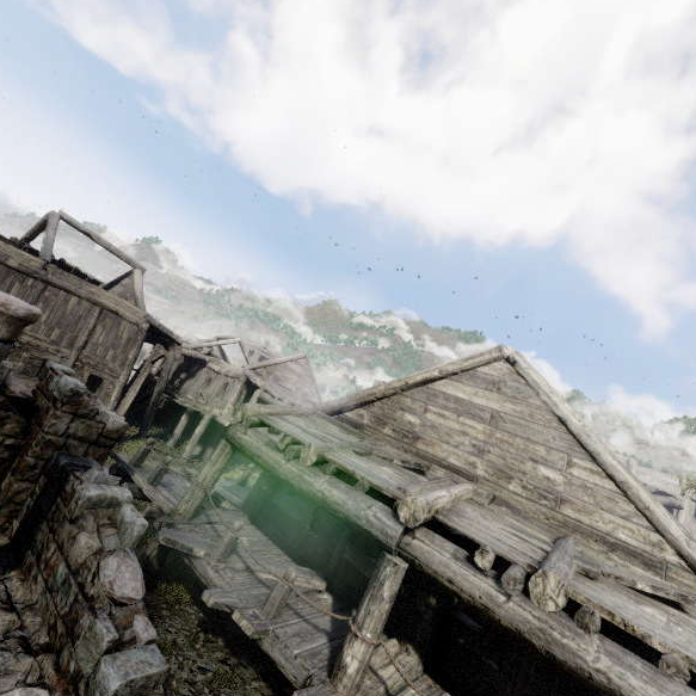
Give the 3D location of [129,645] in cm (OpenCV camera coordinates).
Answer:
(-285, 388, 499)

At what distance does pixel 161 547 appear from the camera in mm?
7861

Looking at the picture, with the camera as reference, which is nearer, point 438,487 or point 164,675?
point 164,675

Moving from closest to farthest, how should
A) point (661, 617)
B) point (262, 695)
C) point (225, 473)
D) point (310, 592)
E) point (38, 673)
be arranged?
point (38, 673) → point (661, 617) → point (262, 695) → point (310, 592) → point (225, 473)

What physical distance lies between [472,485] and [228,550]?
189 inches

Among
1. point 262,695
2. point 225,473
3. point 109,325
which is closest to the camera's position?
point 262,695

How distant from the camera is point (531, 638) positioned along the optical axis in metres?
4.68

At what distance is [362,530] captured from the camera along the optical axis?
6040 millimetres

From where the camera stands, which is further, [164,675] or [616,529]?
[616,529]

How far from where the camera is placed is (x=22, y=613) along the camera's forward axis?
211 inches

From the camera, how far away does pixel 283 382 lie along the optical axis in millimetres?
27363

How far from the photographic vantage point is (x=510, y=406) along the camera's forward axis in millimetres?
8114

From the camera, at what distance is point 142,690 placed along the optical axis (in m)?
4.67

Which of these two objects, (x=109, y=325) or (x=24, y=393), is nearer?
(x=24, y=393)

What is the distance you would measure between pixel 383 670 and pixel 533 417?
16.7 feet

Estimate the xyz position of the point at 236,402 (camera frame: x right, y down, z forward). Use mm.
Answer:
(-7129, 3553, 24325)

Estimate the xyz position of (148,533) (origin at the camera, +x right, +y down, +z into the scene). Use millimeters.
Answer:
(-5536, 5145, 10552)

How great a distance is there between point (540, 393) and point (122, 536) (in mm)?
7919

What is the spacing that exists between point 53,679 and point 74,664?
0.81 feet

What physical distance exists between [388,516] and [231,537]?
3.14m

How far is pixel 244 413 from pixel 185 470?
175 inches

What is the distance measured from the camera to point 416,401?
30.5 feet

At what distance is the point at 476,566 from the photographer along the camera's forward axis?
18.1 ft
